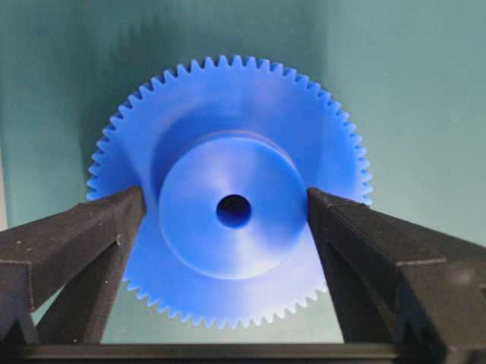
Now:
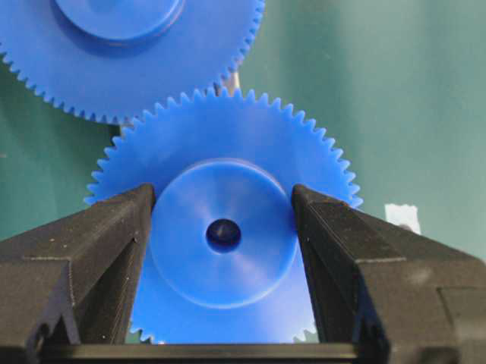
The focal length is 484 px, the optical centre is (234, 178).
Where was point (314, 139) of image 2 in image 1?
moved
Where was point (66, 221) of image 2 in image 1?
on the gripper
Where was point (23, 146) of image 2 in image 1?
out of view
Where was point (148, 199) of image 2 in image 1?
moved
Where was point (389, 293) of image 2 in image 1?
on the gripper
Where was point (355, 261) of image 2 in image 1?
on the gripper
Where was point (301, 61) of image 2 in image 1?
out of view
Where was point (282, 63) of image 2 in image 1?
out of view
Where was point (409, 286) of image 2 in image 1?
on the gripper
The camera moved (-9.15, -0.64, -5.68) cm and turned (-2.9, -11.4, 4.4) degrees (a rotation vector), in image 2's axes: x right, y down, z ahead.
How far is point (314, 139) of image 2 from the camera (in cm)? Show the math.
In image 1: it moved, so can't triangulate
Estimated depth ~ 15.6 cm
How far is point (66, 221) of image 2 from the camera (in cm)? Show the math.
In image 1: it moves with the camera, so can't triangulate
Estimated depth ~ 11.5 cm
